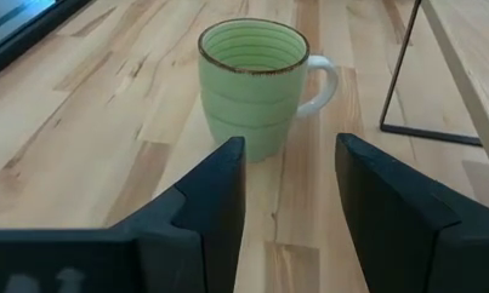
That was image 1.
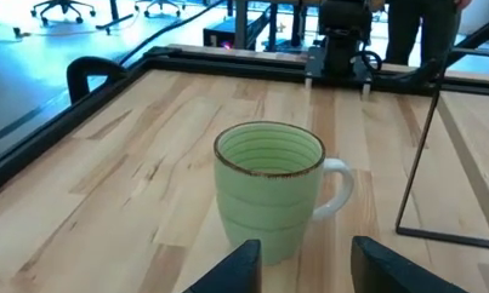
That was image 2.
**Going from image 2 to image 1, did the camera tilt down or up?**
down

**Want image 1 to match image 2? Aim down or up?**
up

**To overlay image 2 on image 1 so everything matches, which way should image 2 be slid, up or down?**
up

